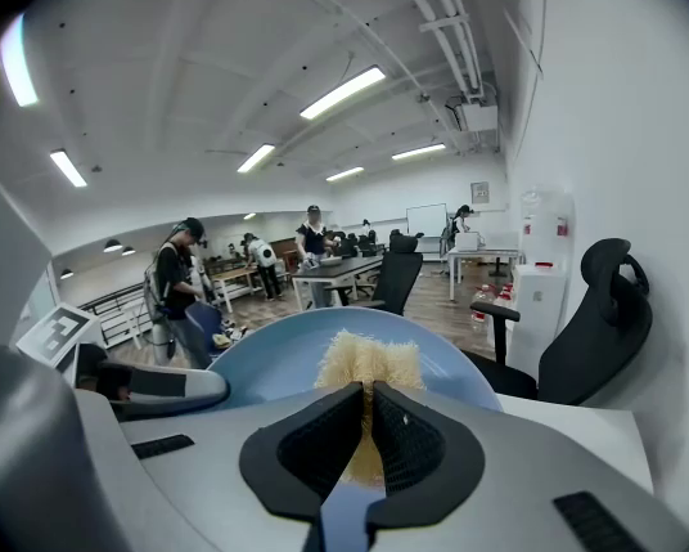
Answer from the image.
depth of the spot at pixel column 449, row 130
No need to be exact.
2.95 m
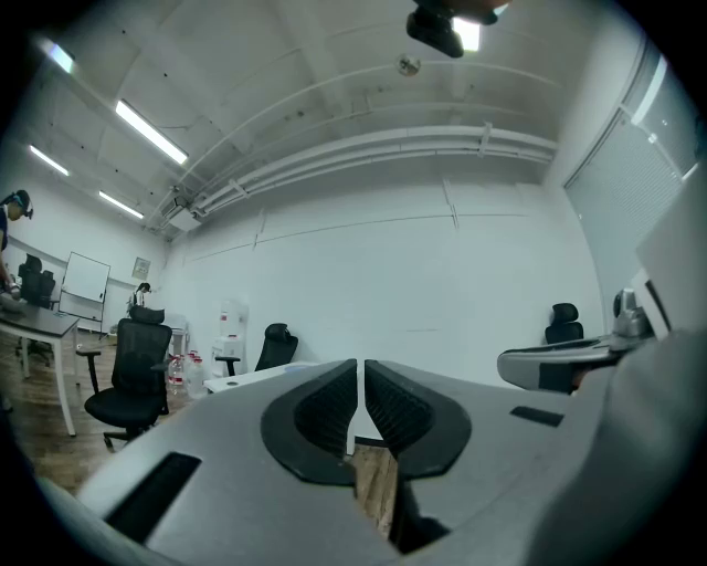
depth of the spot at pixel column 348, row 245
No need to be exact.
1.70 m
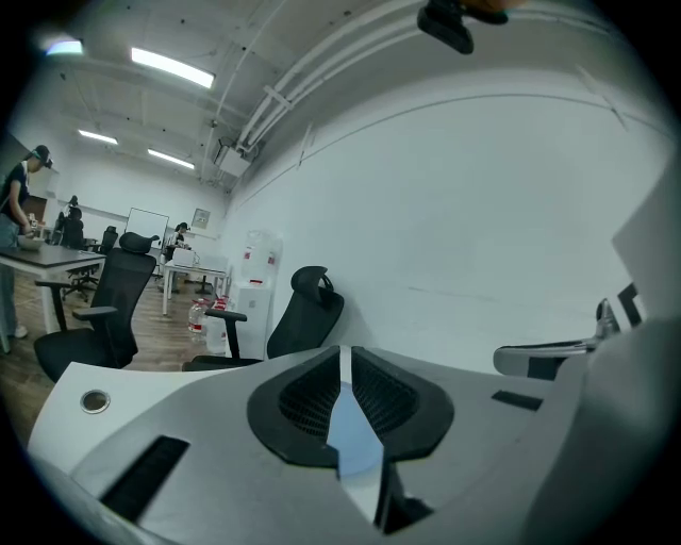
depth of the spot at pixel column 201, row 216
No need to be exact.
3.71 m
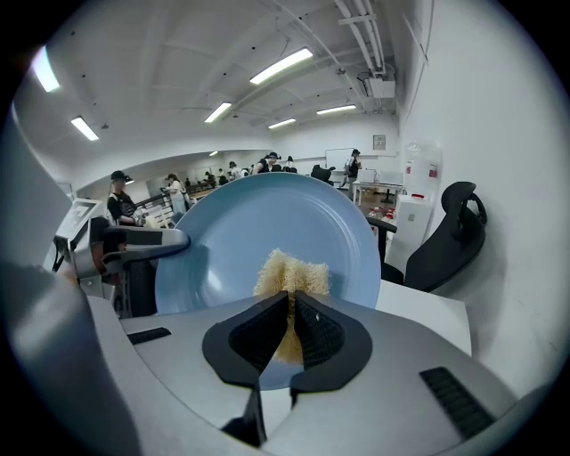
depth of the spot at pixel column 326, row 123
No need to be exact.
4.46 m
